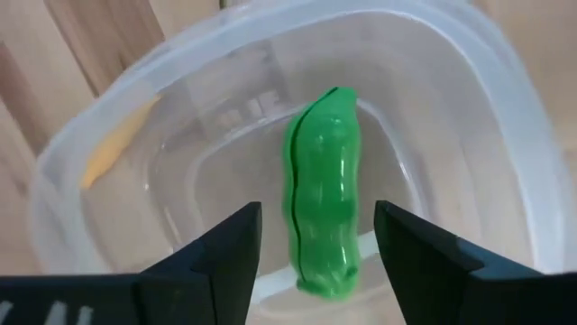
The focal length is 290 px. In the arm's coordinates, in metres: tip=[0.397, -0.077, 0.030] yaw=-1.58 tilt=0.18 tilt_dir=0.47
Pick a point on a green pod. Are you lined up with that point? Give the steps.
Green pod: at (322, 203)
Where the gripper would land: (321, 214)
Gap right in the picture ~ 0.000 m
Gap up in the picture ~ 0.004 m
Picture right, in the arm's axes = (cos(yaw), sin(yaw)) = (cos(-1.58), sin(-1.58)) = (-0.009, -1.000)
Picture up, in the arm's axes = (-sin(yaw), cos(yaw)) = (1.000, -0.009)
Move = gap right * picture right + gap up * picture up = 0.000 * (-0.009, -1.000) + 0.004 * (1.000, -0.009) = (0.004, 0.000) m
Target = tip + move = (0.397, -0.077) + (0.004, 0.000) = (0.401, -0.077) m
Length of the move = sqrt(0.004**2 + 0.000**2) = 0.004 m
Lined up (within 0.02 m)? 0.004 < 0.02, so yes
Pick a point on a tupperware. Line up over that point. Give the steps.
Tupperware: at (469, 107)
Where the gripper would land: (321, 214)
Gap right in the picture ~ 0.064 m
Gap up in the picture ~ 0.040 m
Picture right, in the arm's axes = (cos(yaw), sin(yaw)) = (cos(-1.58), sin(-1.58)) = (-0.009, -1.000)
Picture up, in the arm's axes = (-sin(yaw), cos(yaw)) = (1.000, -0.009)
Move = gap right * picture right + gap up * picture up = 0.064 * (-0.009, -1.000) + 0.040 * (1.000, -0.009) = (0.039, -0.064) m
Target = tip + move = (0.397, -0.077) + (0.039, -0.064) = (0.436, -0.141) m
Length of the move = sqrt(0.039**2 + (-0.064)**2) = 0.075 m
Already lined up (within 0.02 m)? 0.075 >= 0.02, so no
